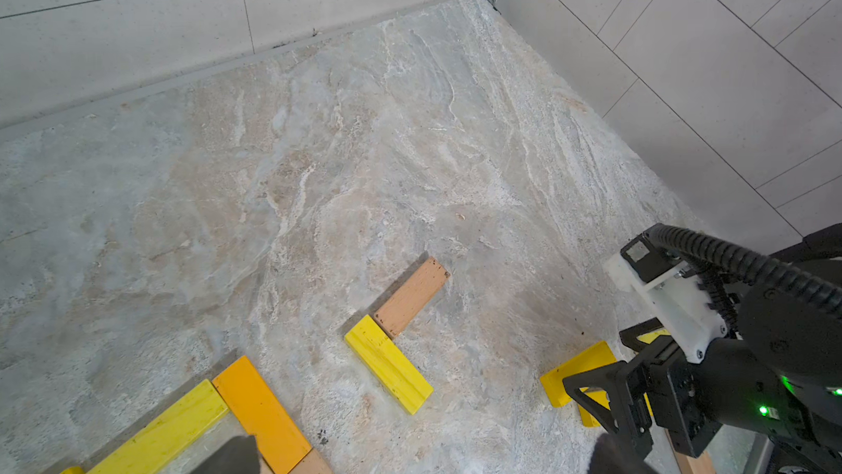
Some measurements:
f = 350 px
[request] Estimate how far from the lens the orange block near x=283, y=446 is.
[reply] ~265 mm
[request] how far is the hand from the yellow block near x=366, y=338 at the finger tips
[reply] ~231 mm
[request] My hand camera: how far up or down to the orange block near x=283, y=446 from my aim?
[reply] down by 158 mm
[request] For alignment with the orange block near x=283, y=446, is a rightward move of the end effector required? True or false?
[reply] false
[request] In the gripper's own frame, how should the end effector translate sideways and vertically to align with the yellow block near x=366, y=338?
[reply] left by 52 mm / down by 125 mm
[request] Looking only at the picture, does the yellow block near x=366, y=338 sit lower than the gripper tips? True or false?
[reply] false
